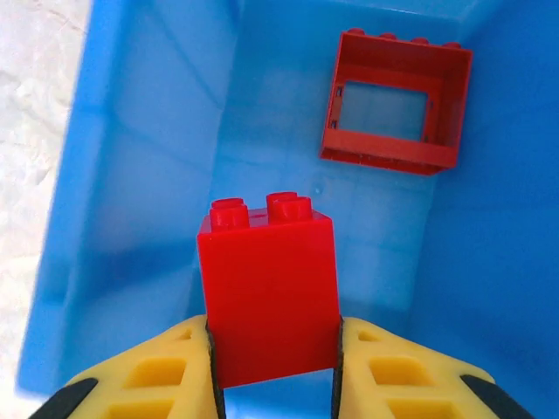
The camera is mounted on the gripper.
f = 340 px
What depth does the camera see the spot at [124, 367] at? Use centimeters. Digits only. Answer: 6.5
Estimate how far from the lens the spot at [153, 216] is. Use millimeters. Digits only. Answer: 133
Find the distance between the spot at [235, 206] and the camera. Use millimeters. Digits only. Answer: 86
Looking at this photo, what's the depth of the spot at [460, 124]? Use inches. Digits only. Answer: 6.4
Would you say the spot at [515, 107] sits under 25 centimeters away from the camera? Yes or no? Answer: yes
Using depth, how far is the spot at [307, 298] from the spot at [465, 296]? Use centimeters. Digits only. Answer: 9.1
